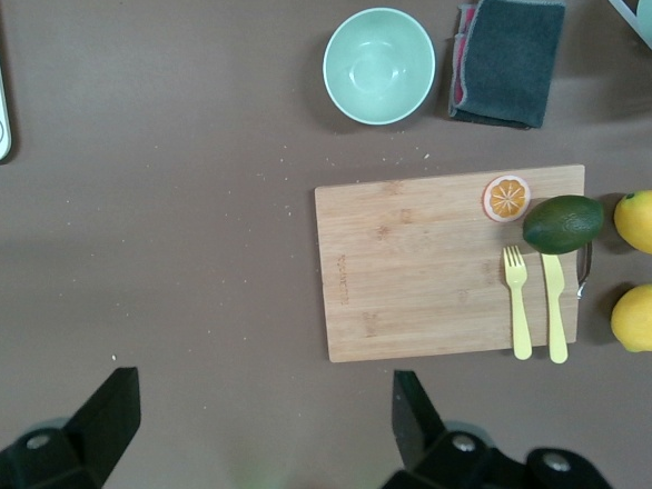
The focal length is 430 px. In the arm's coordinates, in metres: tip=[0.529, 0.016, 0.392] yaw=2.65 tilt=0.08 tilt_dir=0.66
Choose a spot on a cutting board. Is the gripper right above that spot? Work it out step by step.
Cutting board: at (411, 247)
Spot straight below the gripper: (297, 212)
Offset right in the image ≈ 0.143 m
Offset up in the image ≈ -0.043 m
Image right, in the arm's axes = (cos(yaw), sin(yaw)) = (cos(2.65), sin(2.65)) = (-0.882, 0.472)
Image up, in the arm's axes = (-sin(yaw), cos(yaw)) = (-0.472, -0.882)
Move = offset right * image right + offset up * image up = 0.143 * (-0.882, 0.472) + (-0.043) * (-0.472, -0.882) = (-0.106, 0.105) m
Target = tip + move = (0.529, 0.016) + (-0.106, 0.105) = (0.423, 0.121) m
Length of the move = sqrt((-0.106)^2 + 0.105^2) = 0.149 m
Lined up (within 0.02 m)? 0.149 >= 0.02, so no
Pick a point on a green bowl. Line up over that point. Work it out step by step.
Green bowl: at (378, 60)
Spot straight below the gripper: (297, 212)
Offset right in the image ≈ 0.097 m
Offset up in the image ≈ 0.180 m
Image right, in the arm's axes = (cos(yaw), sin(yaw)) = (cos(2.65), sin(2.65)) = (-0.882, 0.472)
Image up, in the arm's axes = (-sin(yaw), cos(yaw)) = (-0.472, -0.882)
Move = offset right * image right + offset up * image up = 0.097 * (-0.882, 0.472) + 0.180 * (-0.472, -0.882) = (-0.171, -0.113) m
Target = tip + move = (0.529, 0.016) + (-0.171, -0.113) = (0.358, -0.097) m
Length of the move = sqrt((-0.171)^2 + (-0.113)^2) = 0.205 m
Lined up before the move (within 0.02 m)? 0.205 >= 0.02, so no
